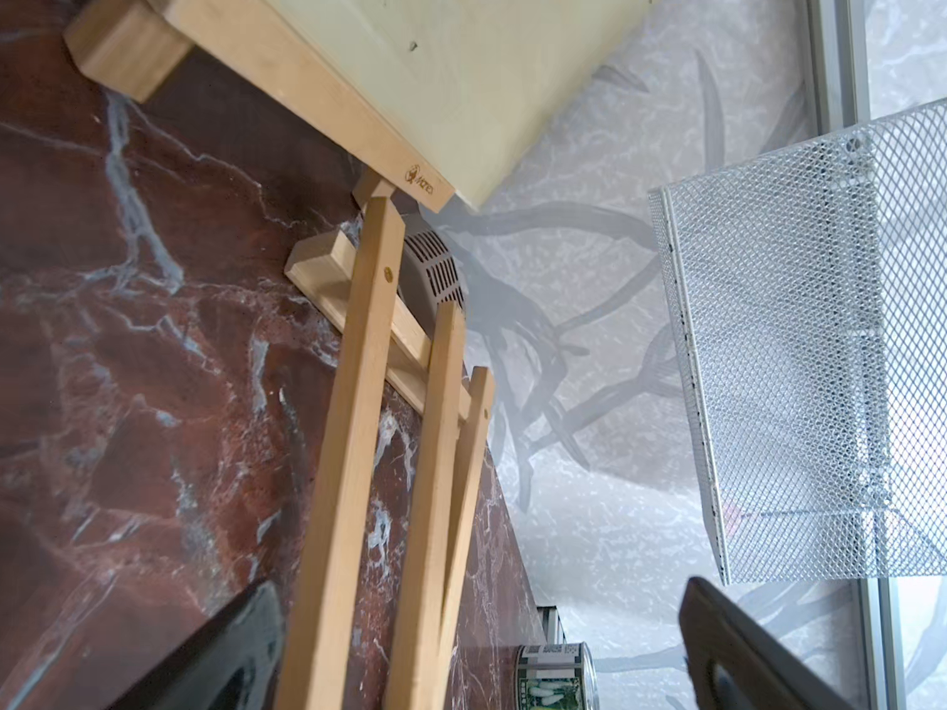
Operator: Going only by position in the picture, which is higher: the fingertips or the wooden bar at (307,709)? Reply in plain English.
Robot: The fingertips are higher in the picture.
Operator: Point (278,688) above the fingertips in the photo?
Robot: No.
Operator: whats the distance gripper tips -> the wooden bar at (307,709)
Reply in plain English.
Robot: Distance from the claw tips to the wooden bar at (307,709) is estimated at 2.7 inches.
